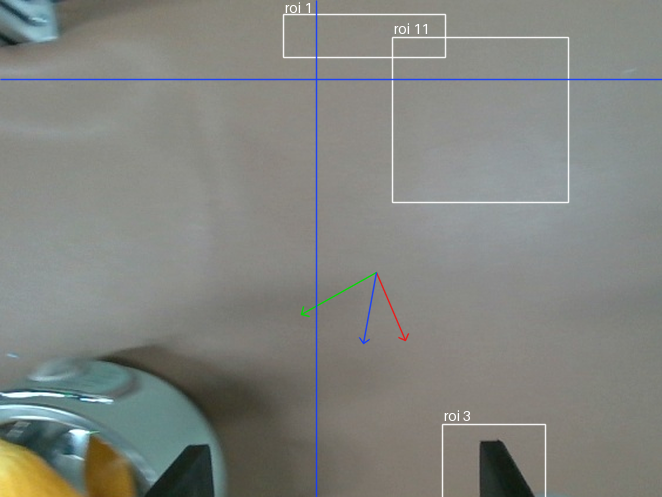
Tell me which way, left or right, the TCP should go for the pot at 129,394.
Left.
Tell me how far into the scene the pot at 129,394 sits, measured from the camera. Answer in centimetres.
41.0 cm.
